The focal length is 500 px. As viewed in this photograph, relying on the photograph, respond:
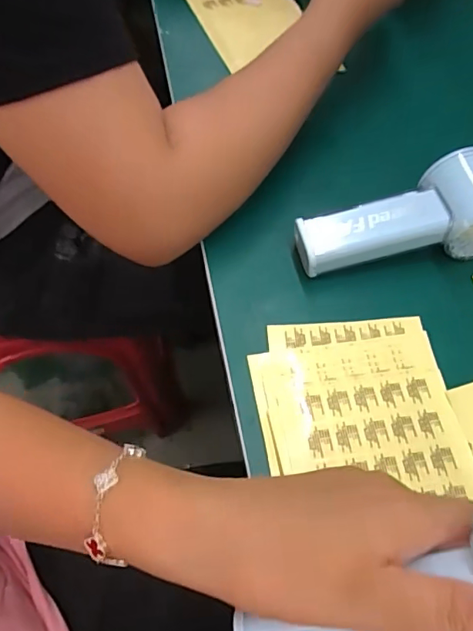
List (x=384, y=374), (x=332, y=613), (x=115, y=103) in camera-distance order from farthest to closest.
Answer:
1. (x=384, y=374)
2. (x=115, y=103)
3. (x=332, y=613)

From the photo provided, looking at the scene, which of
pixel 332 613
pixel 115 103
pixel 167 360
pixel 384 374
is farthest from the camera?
pixel 167 360

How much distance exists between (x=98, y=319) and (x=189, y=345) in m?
0.480

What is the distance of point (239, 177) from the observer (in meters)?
0.331

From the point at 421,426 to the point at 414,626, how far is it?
5.78 inches

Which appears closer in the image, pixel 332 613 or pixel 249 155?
pixel 332 613

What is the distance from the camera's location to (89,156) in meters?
0.286

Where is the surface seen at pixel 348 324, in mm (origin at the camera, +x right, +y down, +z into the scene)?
(76, 6, 333)

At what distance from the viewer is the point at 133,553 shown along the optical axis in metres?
0.197

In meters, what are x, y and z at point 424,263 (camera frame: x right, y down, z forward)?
(0.138, -0.038, 0.356)

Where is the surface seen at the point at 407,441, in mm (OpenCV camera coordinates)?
(101, 74, 286)

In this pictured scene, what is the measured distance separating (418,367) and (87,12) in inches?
12.23

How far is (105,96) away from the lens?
275mm

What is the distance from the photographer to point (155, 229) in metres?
0.317

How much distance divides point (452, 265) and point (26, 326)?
0.464 meters

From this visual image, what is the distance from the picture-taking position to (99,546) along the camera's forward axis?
0.660 feet

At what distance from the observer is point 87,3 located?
319mm

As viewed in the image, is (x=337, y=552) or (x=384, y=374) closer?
(x=337, y=552)

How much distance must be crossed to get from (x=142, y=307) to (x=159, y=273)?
0.158ft

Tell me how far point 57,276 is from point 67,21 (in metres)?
0.262

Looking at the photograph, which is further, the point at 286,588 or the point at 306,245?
the point at 306,245

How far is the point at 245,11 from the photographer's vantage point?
0.526 meters

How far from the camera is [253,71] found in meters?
0.351
